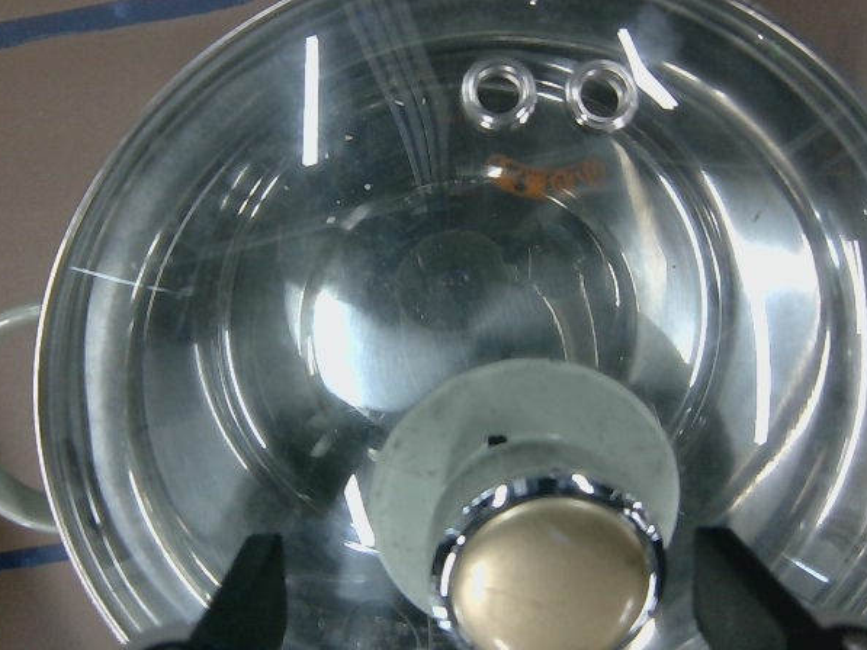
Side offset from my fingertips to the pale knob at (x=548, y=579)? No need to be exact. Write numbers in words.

Right: nine millimetres

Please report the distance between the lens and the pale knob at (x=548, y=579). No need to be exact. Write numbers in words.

One hundred twenty-four millimetres

